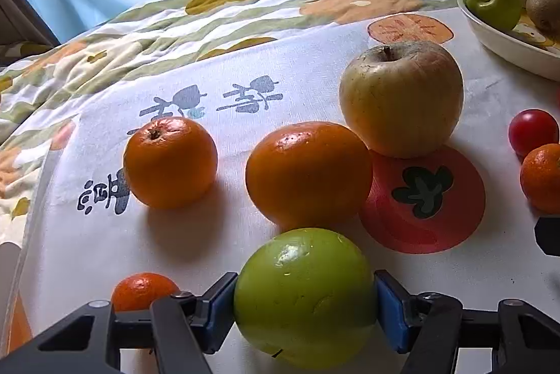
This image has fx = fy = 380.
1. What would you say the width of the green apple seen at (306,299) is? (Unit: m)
Best guess: 0.049 metres.
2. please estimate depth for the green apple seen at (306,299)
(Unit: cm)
The camera is 11.4 centimetres from the green apple seen at (306,299).
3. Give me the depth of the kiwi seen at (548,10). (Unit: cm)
The kiwi seen at (548,10) sits about 28.4 centimetres away.
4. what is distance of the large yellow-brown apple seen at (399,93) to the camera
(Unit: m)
It's about 0.183 metres away.
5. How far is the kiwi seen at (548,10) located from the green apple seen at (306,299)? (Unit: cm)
Somewhere around 36.3 centimetres.
